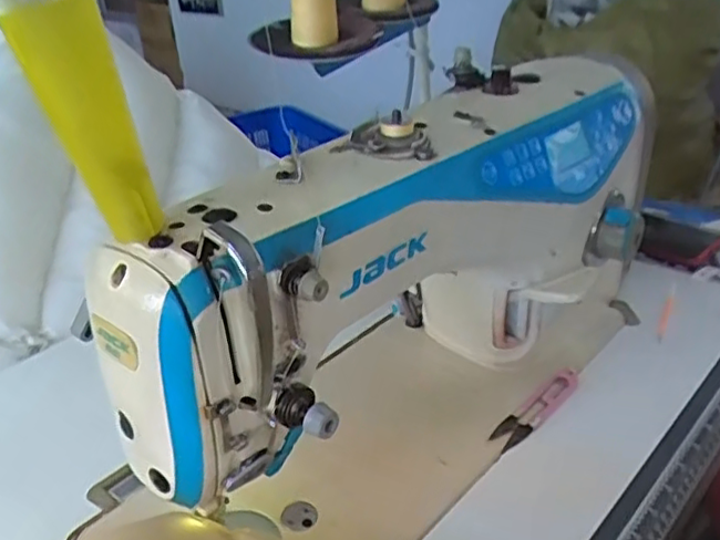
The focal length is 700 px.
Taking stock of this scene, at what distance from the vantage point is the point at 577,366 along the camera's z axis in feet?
1.921

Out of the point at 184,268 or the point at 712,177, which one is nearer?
the point at 184,268

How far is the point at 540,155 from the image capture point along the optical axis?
48.3cm

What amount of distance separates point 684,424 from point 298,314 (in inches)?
12.87

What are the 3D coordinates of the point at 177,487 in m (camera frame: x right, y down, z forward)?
(-0.097, 0.116, 0.374)

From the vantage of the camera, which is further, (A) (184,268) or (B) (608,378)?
(B) (608,378)

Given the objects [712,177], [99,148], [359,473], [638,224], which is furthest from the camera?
[712,177]

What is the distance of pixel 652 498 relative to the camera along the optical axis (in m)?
0.470

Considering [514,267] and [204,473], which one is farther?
[514,267]

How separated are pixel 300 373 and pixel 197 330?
3.16 inches

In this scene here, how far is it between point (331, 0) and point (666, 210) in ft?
1.422

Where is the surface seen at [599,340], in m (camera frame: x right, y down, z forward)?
(0.209, 0.061, 0.610)

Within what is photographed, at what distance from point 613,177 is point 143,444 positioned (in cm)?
39.0

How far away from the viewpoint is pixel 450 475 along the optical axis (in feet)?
1.624

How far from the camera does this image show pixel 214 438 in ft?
1.185

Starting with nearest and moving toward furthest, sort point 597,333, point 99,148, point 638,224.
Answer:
point 99,148 → point 638,224 → point 597,333

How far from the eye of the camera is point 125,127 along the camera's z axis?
32.5 centimetres

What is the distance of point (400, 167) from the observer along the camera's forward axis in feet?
1.410

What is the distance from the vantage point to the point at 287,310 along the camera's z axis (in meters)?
0.361

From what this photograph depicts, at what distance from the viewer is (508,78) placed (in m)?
0.538

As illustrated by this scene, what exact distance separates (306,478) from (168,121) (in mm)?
525

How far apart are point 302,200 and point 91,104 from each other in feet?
0.404

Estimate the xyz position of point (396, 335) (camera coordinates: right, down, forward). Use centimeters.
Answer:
(3.3, 6.1, 65.2)
